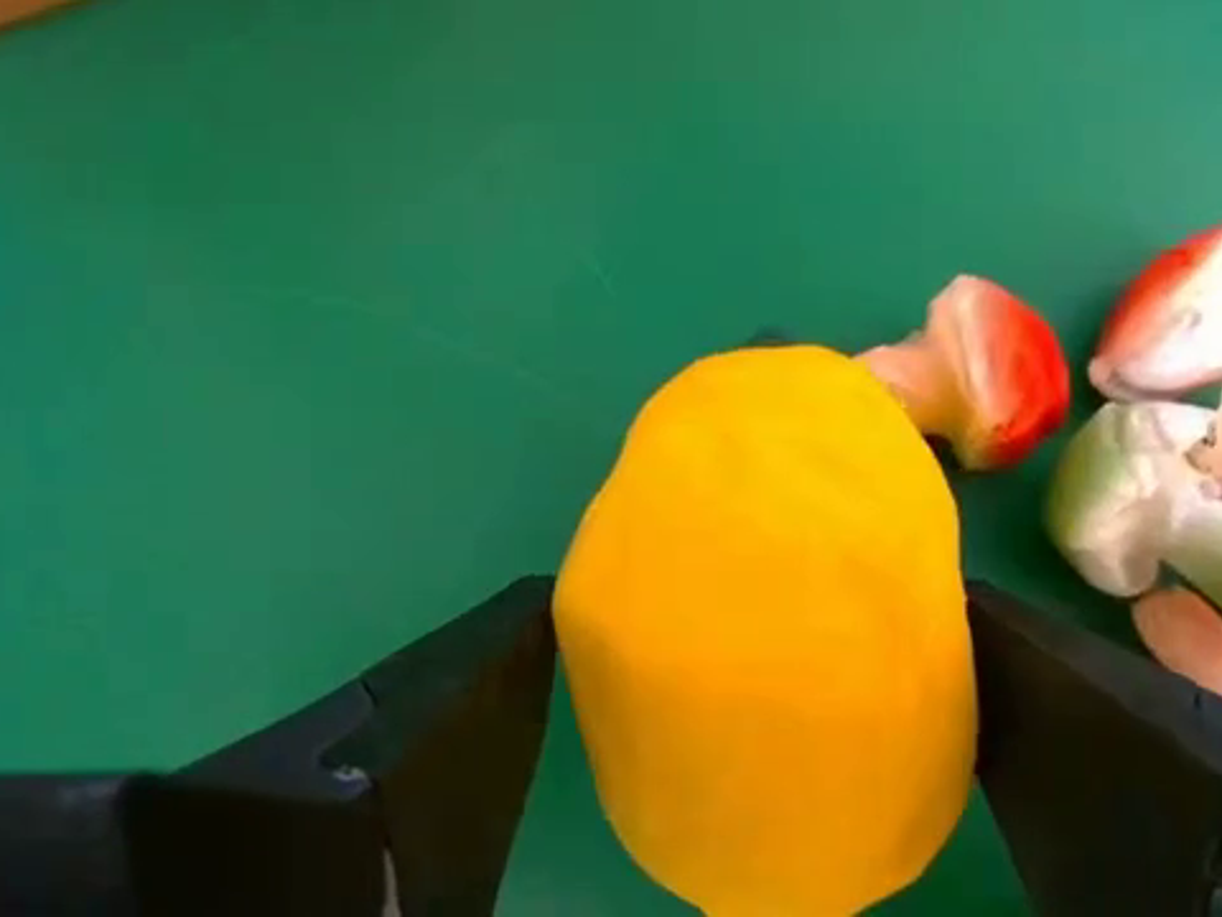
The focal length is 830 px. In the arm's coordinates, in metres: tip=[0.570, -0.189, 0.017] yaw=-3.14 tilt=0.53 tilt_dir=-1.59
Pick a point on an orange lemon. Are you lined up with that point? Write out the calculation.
Orange lemon: pixel (767, 640)
Going straight down, the gripper lands at: (760, 611)
Offset right in the picture ≈ -0.002 m
Offset up in the picture ≈ -0.003 m
Picture right, in the arm's axes = (cos(yaw), sin(yaw)) = (cos(-3.14), sin(-3.14)) = (-1.000, -0.002)
Picture up, in the arm's axes = (-sin(yaw), cos(yaw)) = (0.002, -1.000)
Move = offset right × picture right + offset up × picture up = -0.002 × (-1.000, -0.002) + (-0.003) × (0.002, -1.000) = (0.002, 0.003) m
Goal = tip + move = (0.570, -0.189) + (0.002, 0.003) = (0.572, -0.186) m
Distance to move = √(0.002² + 0.003²) = 0.004 m
Lined up (within 0.02 m)? 0.004 < 0.02, so yes
